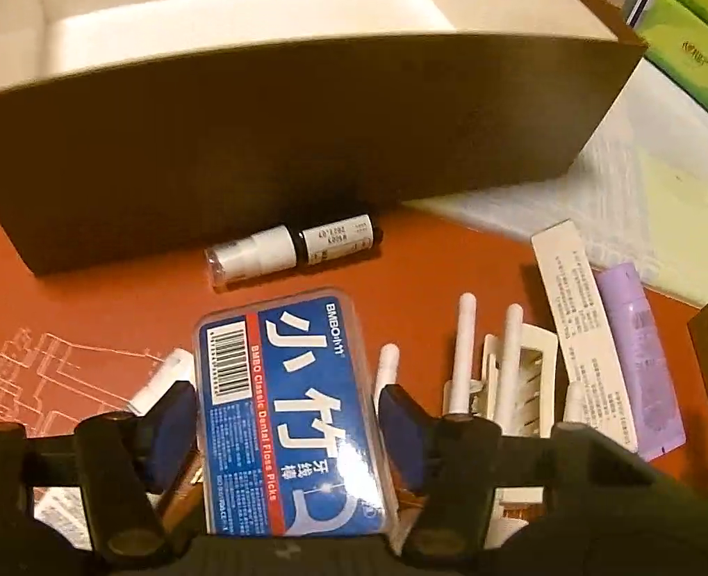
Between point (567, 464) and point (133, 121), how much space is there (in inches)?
6.78

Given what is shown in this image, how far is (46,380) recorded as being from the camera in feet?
0.678

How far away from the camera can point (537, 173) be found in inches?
12.50

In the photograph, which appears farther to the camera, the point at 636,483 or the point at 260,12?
the point at 260,12

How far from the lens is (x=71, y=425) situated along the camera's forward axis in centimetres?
20.0

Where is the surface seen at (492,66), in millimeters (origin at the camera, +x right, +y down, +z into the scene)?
(64, -97, 211)

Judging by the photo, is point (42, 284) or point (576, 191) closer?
point (42, 284)

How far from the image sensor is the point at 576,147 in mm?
304

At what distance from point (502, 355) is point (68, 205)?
7.83 inches

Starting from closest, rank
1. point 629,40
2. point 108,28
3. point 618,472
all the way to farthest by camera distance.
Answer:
point 618,472
point 629,40
point 108,28

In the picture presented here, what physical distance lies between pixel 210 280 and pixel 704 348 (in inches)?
12.03

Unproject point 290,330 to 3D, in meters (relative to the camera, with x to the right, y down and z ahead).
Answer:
(-0.018, 0.012, 0.148)

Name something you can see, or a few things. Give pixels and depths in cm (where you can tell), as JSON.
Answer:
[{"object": "empty box", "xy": [272, 152], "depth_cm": 21.3}, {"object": "floss-pick case", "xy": [283, 403]}]

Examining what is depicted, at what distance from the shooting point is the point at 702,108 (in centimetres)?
44.1

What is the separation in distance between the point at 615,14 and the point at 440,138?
0.466 feet

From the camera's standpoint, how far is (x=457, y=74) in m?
0.209

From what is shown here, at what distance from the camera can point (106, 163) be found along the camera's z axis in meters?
0.183

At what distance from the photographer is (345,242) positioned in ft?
0.838
